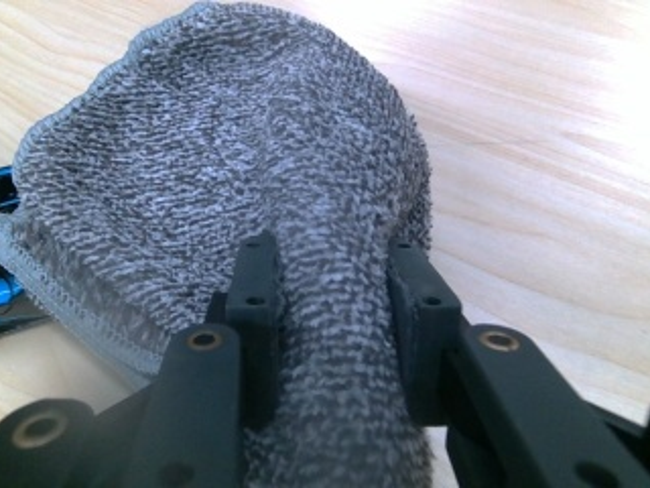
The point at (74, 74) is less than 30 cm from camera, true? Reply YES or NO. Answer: YES
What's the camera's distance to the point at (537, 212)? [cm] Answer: ~16.9 cm
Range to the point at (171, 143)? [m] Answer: ~0.136 m
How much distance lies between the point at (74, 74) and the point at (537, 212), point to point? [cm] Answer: ~23.1 cm
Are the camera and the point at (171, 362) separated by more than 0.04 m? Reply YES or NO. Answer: YES
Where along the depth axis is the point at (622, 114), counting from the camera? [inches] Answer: ~7.3 in
